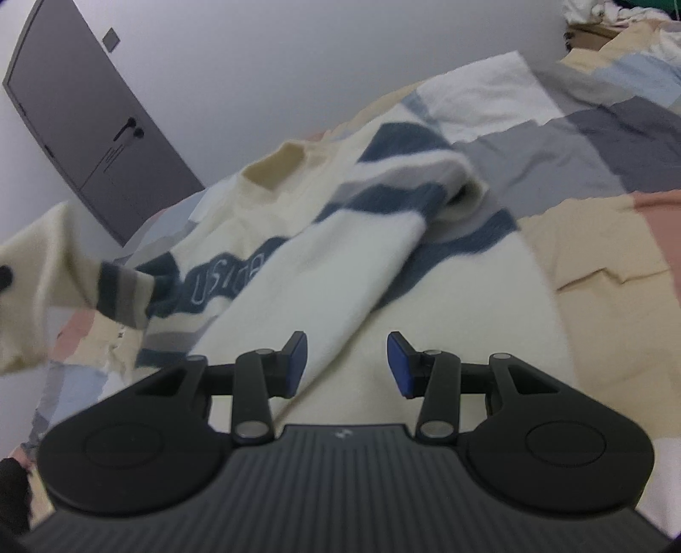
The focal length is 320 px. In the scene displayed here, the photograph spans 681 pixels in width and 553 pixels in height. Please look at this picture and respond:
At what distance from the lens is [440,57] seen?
0.857m

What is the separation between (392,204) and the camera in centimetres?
28.8

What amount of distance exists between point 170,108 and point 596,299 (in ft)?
5.023

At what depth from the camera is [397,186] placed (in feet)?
0.968

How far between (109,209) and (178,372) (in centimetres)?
222.0

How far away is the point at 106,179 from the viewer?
1.457 m

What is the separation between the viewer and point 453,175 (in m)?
0.275

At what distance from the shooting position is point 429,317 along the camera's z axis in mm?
231

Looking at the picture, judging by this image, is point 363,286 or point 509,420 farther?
point 363,286

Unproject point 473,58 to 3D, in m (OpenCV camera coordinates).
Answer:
(0.427, -0.714, 0.835)

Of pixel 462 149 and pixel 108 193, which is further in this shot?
pixel 108 193

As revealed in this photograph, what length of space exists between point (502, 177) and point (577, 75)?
9.90 inches

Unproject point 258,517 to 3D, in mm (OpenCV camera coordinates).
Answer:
(-13, 37, 36)

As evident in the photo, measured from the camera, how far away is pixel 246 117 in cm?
112.2

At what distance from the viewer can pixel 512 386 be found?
7.1 centimetres

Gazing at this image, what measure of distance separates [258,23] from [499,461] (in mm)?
1243

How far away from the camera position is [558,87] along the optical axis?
1.074 ft

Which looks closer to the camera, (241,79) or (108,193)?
(241,79)

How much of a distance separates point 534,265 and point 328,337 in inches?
6.72

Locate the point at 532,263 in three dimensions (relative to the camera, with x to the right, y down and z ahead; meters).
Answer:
(0.144, -0.006, 0.218)

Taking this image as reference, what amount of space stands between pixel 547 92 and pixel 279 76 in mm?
949

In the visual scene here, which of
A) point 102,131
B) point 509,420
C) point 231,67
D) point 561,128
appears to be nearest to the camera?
point 509,420

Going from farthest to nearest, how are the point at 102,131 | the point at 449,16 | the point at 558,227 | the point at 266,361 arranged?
the point at 102,131, the point at 449,16, the point at 558,227, the point at 266,361
